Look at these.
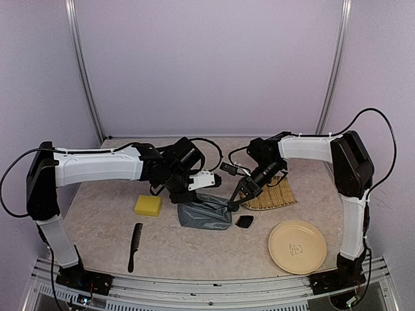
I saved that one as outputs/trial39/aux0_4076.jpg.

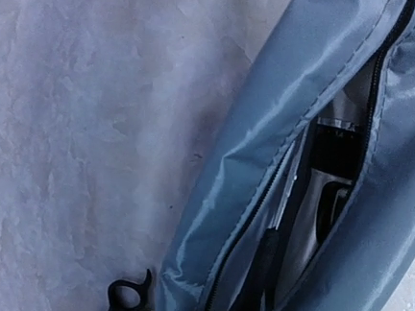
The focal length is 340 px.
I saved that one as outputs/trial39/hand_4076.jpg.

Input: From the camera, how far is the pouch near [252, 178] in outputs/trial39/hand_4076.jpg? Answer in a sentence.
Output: Relative to the camera, the pouch near [252, 178] in outputs/trial39/hand_4076.jpg sits at a depth of 4.3 inches.
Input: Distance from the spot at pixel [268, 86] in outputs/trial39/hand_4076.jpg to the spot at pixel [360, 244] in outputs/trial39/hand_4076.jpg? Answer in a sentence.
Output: The estimated distance from the spot at pixel [268, 86] in outputs/trial39/hand_4076.jpg to the spot at pixel [360, 244] in outputs/trial39/hand_4076.jpg is 2.1 inches.
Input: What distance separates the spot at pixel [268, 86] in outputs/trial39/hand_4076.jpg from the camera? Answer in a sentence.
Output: The depth of the spot at pixel [268, 86] in outputs/trial39/hand_4076.jpg is 3.8 inches.
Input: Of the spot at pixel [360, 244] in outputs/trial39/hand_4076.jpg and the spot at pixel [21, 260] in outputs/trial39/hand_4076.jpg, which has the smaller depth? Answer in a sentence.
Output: Comparing the spot at pixel [360, 244] in outputs/trial39/hand_4076.jpg with the spot at pixel [21, 260] in outputs/trial39/hand_4076.jpg, the nearer to the camera is the spot at pixel [360, 244] in outputs/trial39/hand_4076.jpg.
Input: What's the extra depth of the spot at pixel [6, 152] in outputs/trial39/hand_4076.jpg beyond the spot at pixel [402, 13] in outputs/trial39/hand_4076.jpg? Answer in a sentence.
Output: Along the optical axis, the spot at pixel [6, 152] in outputs/trial39/hand_4076.jpg is offset behind the spot at pixel [402, 13] in outputs/trial39/hand_4076.jpg by 7.3 inches.
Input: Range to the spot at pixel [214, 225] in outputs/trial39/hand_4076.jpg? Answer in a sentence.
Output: Looking through the camera, the spot at pixel [214, 225] in outputs/trial39/hand_4076.jpg is about 4.5 inches away.
